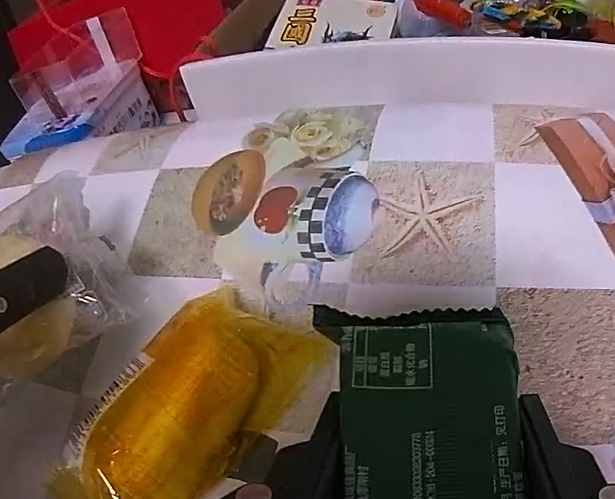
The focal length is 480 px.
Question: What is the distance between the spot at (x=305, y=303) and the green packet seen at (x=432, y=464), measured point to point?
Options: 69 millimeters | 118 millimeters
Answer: 118 millimeters

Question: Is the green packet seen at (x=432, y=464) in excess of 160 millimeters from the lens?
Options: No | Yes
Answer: No

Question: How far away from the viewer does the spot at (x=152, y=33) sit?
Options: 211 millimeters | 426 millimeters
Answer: 426 millimeters

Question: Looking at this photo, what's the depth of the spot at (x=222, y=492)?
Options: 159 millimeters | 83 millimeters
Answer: 159 millimeters

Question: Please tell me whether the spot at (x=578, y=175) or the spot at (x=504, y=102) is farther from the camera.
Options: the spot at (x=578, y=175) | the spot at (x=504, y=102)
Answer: the spot at (x=504, y=102)

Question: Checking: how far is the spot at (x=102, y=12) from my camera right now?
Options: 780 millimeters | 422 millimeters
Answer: 422 millimeters

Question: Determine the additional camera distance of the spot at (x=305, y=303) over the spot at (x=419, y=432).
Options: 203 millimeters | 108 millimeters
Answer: 108 millimeters

